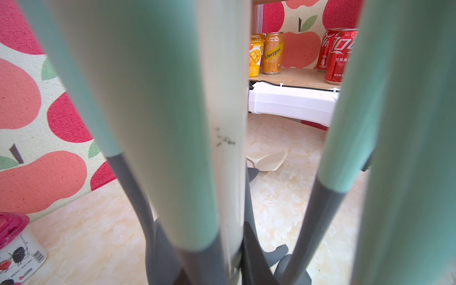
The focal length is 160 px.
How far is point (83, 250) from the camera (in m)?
0.324
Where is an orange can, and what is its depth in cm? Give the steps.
Pixel: (274, 40)
Endpoints: (263, 52), (283, 54)
Apparent size = √((283 − 263)² + (54 − 52)²) = 20 px
Physical size ≈ 6.2 cm
Distance from the camera = focal length × physical size ÷ apparent size = 160 × 6.2 ÷ 20 = 49.6 cm
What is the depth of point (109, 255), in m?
0.314
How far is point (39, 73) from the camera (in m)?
0.338
